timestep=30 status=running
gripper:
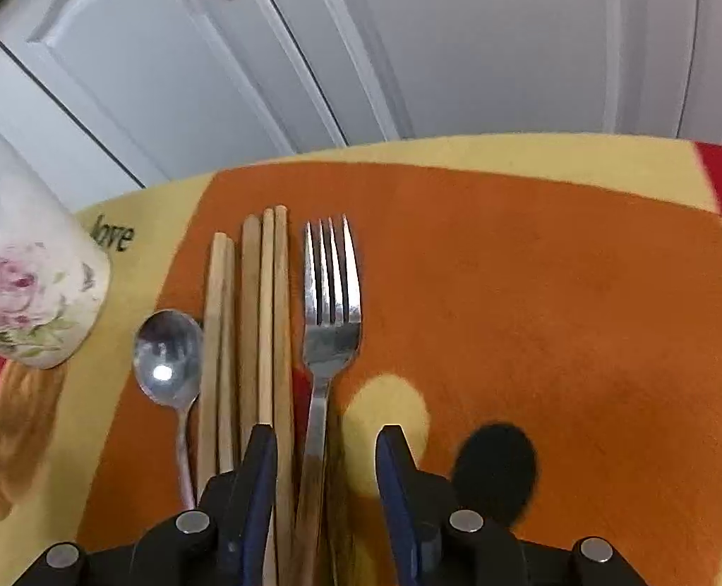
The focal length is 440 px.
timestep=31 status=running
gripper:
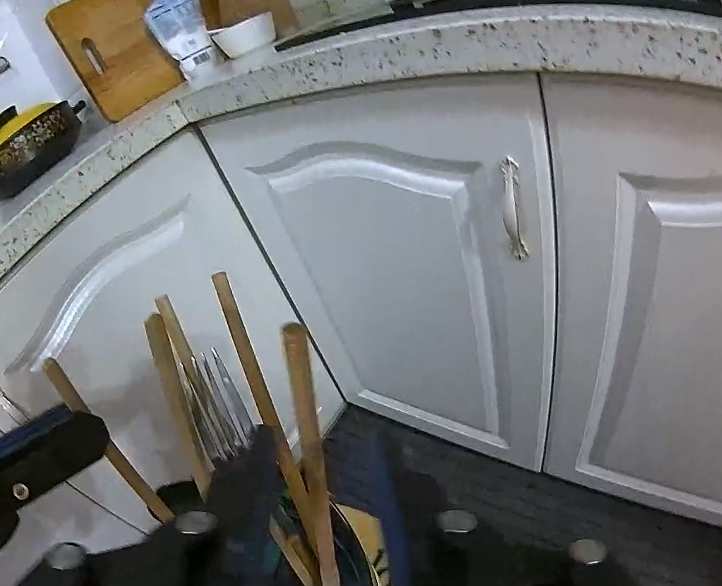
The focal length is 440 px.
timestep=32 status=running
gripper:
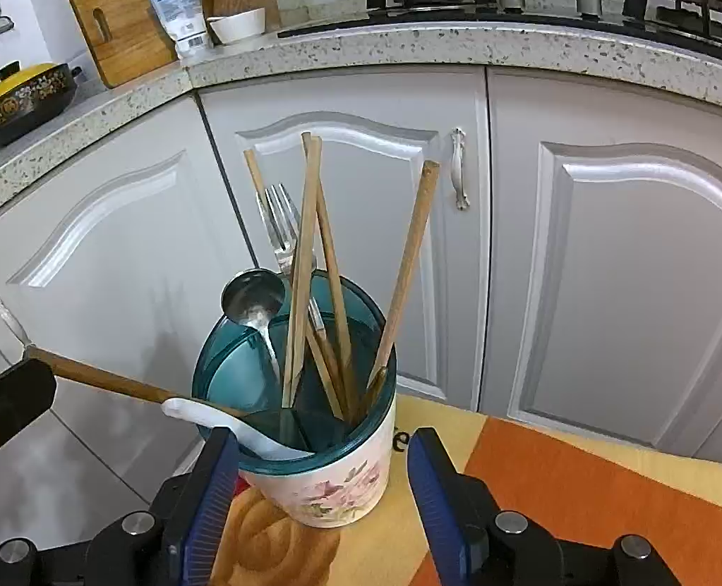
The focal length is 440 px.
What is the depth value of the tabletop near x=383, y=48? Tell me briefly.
That's 43 cm.
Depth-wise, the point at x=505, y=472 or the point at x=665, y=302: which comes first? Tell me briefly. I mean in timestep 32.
Going with the point at x=505, y=472.
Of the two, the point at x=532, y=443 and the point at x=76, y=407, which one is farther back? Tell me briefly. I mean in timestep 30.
The point at x=76, y=407, by depth.
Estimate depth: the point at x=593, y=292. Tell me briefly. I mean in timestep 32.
It's 52 cm away.
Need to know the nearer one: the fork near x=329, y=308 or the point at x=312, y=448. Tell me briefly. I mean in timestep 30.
Pretty sure it's the point at x=312, y=448.
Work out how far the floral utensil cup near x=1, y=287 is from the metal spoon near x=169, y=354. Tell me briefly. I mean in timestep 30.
roughly 10 cm
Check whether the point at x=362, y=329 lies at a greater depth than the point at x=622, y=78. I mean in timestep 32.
No.
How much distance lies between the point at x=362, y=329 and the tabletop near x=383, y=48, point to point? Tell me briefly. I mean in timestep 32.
roughly 34 cm
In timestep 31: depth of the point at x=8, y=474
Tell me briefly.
Somewhere near 9 cm.
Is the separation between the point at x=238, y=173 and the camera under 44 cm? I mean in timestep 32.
No.
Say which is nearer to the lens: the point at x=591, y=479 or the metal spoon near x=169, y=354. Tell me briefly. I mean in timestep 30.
The point at x=591, y=479 sits closer.
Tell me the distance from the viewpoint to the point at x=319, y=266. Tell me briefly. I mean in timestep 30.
18 cm from the camera.
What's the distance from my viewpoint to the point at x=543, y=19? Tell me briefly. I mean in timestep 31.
23 cm, roughly.
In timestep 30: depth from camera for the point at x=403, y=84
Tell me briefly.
Around 47 cm.
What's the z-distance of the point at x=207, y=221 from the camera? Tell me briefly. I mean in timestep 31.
Its depth is about 59 cm.
